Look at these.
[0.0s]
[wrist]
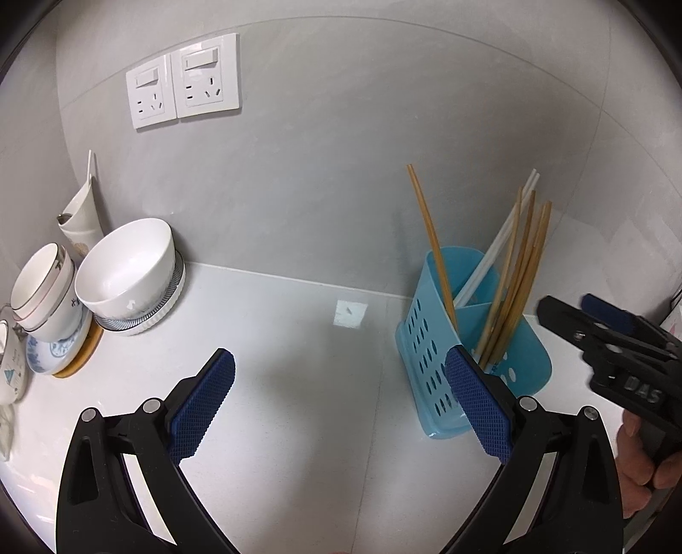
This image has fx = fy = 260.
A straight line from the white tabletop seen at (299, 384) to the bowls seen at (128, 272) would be 0.35 m long.
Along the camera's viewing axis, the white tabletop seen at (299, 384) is 0.28 m out.
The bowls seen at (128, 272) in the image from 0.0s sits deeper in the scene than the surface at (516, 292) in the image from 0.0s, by 0.15 m.
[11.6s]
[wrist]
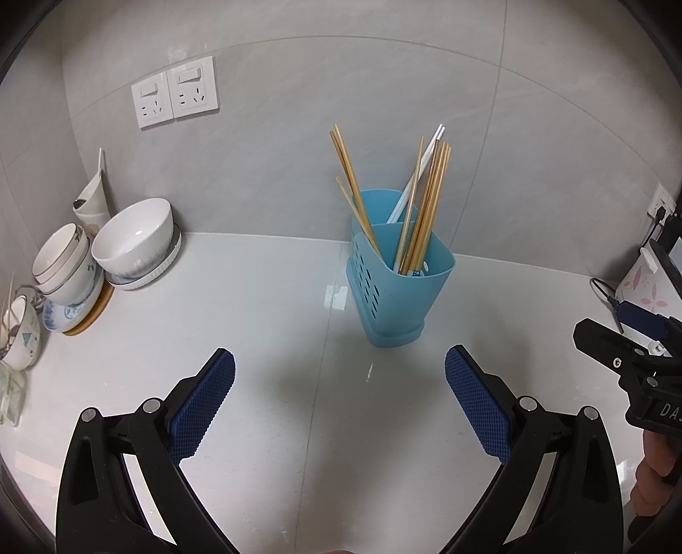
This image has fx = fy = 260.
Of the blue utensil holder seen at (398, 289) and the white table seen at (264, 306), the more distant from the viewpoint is the white table.
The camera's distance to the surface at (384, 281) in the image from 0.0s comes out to 0.36 m.
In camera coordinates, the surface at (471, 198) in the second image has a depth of 0.37 m.
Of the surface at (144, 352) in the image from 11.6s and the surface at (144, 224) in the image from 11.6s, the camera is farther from the surface at (144, 224) in the image from 11.6s.
